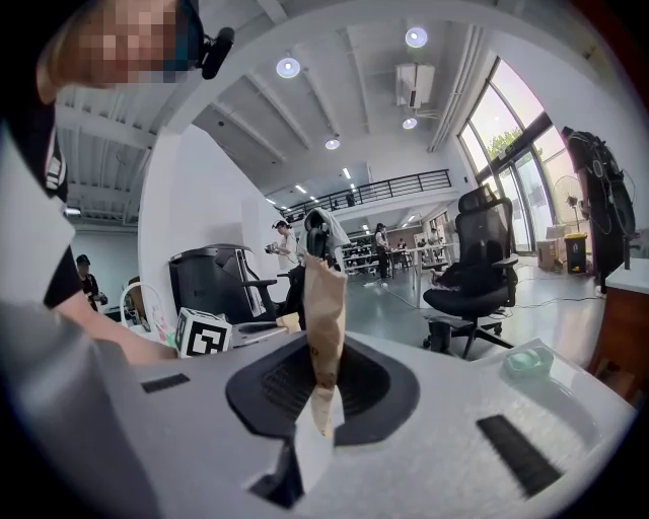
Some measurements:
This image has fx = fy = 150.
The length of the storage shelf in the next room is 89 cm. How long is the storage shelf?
The storage shelf is 89 cm long.
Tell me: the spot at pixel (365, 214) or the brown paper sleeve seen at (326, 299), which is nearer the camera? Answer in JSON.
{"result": "brown paper sleeve seen at (326, 299)"}
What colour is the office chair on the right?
black
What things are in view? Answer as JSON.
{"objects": ["brown paper sleeve", "office chair", "cube with black-and-white marker", "people", "standing fan", "large window", "ceiling lights", "railing", "table"]}
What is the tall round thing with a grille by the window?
a standing fan
